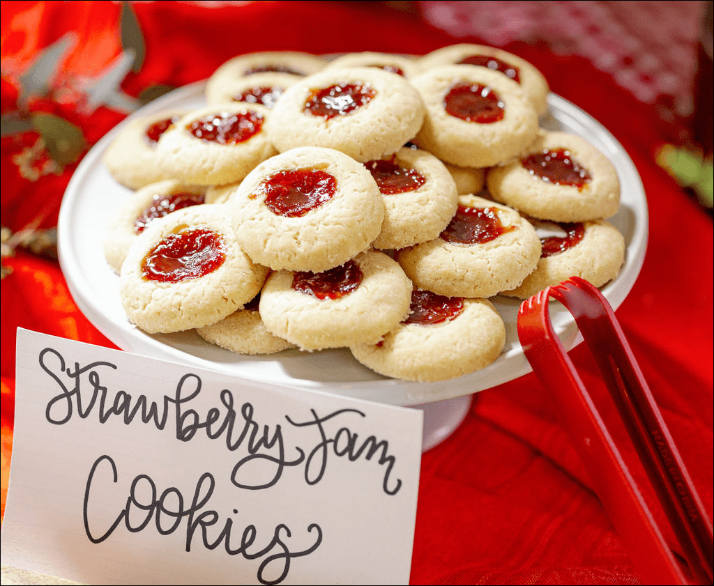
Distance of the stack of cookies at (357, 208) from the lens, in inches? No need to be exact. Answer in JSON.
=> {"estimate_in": 14}
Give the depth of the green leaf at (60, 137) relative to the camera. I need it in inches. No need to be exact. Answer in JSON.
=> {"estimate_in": 20}
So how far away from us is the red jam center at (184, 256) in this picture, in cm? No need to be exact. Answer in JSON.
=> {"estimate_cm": 38}
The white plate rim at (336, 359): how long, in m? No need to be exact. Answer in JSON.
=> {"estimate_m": 0.22}
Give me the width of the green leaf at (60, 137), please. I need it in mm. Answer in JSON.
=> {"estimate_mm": 19}
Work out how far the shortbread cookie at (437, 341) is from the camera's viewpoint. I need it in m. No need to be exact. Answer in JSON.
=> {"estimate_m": 0.36}
